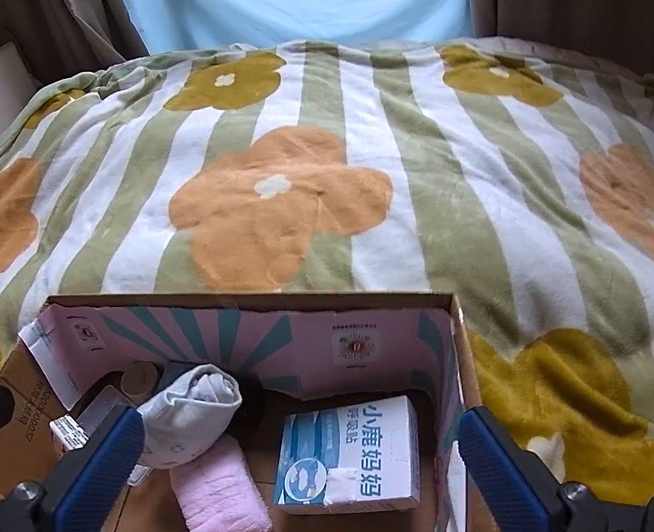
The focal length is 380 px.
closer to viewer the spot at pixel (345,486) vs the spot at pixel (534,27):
the spot at pixel (345,486)
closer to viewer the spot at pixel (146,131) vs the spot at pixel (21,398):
the spot at pixel (21,398)
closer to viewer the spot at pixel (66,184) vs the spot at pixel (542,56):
the spot at pixel (66,184)
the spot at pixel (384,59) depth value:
685 millimetres
